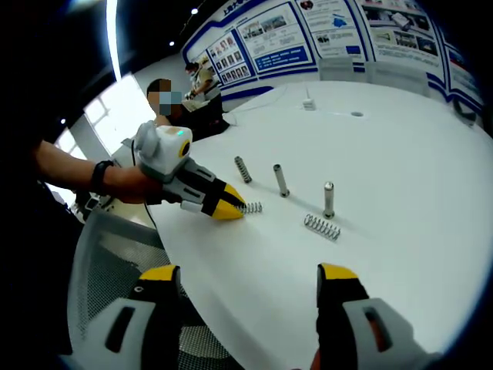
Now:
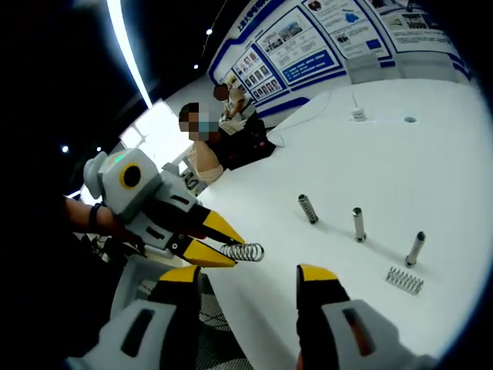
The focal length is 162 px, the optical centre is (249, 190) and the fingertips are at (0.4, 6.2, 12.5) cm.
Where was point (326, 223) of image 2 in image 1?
[258, 182]
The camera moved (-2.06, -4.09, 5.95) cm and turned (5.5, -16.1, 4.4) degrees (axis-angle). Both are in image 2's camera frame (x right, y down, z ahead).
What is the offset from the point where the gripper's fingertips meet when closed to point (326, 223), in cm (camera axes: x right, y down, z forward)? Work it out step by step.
Same point in image 1: (258, 182)
Lens distortion: too large to triangulate
Depth ≈ 23.1 cm
Right of the camera ≈ 12.2 cm
Down from the camera ≈ 5.1 cm
Offset = (right, down, depth) − fingertips = (12.2, 5.1, 23.1) − (0.4, 6.2, 12.5) = (11.8, -1.1, 10.6) cm
Would closing now pinch that exact spot? no
